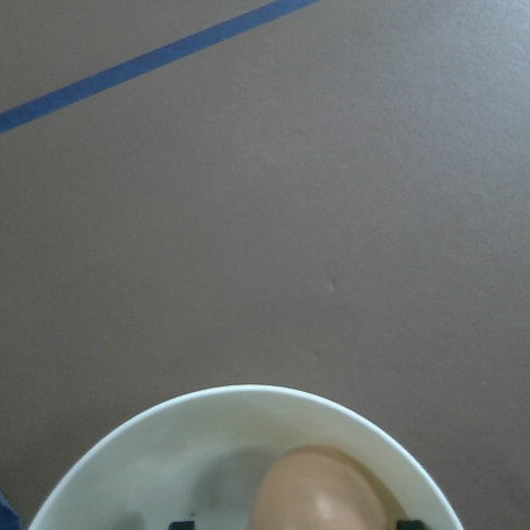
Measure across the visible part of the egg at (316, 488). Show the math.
Physical size: about 3.8 cm
Opposite edges: (260, 488), (380, 488)
Apparent size = 380 - 260 = 120 px
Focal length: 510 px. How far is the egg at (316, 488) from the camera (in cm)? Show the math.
Depth = focal length * physical size / apparent size = 510 * 3.8 / 120 = 16.1 cm
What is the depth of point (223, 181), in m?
0.222
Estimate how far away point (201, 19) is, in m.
0.255
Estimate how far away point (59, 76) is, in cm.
23.5
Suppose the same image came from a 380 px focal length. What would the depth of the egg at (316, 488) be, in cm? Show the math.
Depth = focal length * physical size / apparent size = 380 * 3.8 / 120 = 12.0 cm
